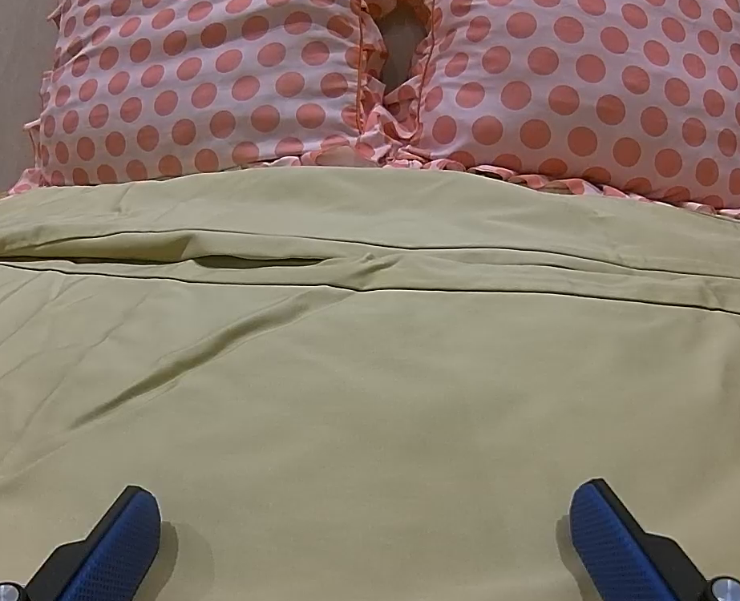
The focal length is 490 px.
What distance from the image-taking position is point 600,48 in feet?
1.265

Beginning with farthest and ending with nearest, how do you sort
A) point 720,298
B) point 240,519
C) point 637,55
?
point 637,55 → point 720,298 → point 240,519

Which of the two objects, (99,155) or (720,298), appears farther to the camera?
(99,155)

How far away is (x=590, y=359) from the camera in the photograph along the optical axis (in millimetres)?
166

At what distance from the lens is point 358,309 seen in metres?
0.205

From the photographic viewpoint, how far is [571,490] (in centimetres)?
11.3

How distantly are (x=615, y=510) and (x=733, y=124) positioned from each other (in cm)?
48.6

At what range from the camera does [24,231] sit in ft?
0.909

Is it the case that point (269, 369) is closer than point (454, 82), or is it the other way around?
point (269, 369)

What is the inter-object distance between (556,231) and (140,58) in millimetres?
471

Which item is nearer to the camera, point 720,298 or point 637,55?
point 720,298

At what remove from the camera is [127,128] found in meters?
0.476

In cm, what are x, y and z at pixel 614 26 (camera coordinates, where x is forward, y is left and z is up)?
(37.9, -23.1, 26.9)

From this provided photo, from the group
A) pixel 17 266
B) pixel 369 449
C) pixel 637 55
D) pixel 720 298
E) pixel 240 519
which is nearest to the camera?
pixel 240 519

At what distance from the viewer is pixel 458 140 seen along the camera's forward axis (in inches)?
17.83

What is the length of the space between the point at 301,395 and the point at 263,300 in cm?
7.1

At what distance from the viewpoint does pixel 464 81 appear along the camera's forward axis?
445 millimetres

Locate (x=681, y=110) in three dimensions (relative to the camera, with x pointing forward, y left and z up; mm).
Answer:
(380, -295, 189)

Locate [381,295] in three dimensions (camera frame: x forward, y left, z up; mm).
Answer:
(217, -5, 2)

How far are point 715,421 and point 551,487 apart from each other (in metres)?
0.065

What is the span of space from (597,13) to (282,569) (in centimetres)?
50.2

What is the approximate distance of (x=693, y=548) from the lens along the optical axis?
0.290 feet

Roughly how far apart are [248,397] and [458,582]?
90 mm
